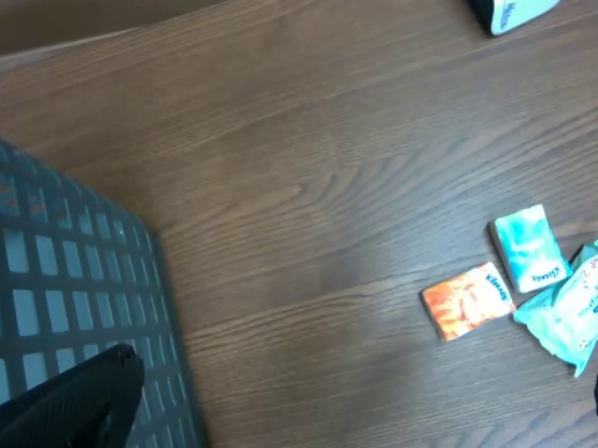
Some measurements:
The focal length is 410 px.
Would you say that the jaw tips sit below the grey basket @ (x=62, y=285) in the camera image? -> yes
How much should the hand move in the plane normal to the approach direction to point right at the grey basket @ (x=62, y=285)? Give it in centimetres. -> left 18.6 centimeters and down 7.4 centimeters
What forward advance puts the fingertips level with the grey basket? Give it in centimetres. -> roughly 14.0 centimeters
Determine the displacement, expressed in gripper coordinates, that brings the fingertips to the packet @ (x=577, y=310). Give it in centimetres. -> right 20.2 centimeters, down 16.0 centimeters and forward 22.6 centimeters
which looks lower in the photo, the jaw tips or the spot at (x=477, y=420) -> the spot at (x=477, y=420)
